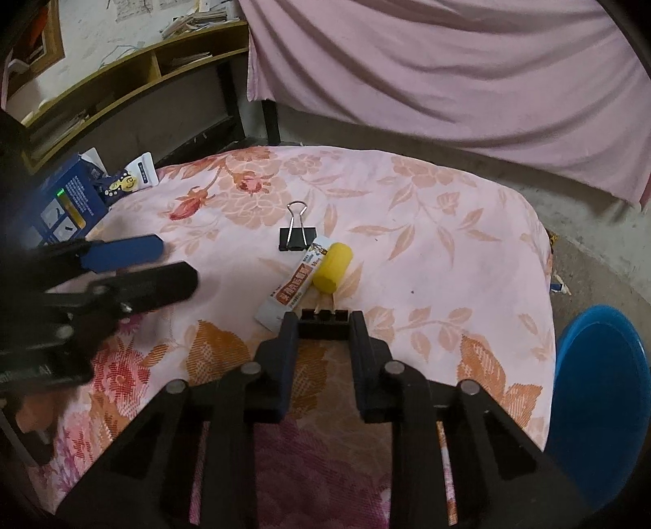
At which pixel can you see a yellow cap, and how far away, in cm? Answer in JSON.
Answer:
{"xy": [330, 267], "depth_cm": 14.0}

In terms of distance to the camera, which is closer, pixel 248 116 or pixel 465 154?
pixel 465 154

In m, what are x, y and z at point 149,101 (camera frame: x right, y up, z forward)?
(-0.796, 0.731, 0.784)

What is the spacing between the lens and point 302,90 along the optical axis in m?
0.84

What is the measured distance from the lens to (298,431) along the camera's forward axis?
85 millimetres

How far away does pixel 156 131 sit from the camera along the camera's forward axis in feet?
2.95

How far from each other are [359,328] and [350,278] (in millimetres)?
48

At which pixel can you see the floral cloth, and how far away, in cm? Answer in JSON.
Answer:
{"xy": [448, 252], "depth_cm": 14.6}

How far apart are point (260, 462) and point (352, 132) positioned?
3.825ft

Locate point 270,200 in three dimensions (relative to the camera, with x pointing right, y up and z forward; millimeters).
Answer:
(-40, 48, 196)

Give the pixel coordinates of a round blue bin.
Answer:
[602, 387]

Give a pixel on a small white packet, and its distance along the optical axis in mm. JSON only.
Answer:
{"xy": [143, 171], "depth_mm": 228}

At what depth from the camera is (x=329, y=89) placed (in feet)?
2.58

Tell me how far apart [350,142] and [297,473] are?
3.885ft

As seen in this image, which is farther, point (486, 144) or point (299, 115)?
point (299, 115)

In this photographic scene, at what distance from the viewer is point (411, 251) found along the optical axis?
6.04 inches

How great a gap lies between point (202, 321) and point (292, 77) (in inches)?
40.37

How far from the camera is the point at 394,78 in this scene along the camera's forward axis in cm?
66.4

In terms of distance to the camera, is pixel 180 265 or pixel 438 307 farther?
pixel 438 307

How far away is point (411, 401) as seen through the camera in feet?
0.20

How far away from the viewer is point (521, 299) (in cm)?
11.3

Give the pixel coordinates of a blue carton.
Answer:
[69, 204]
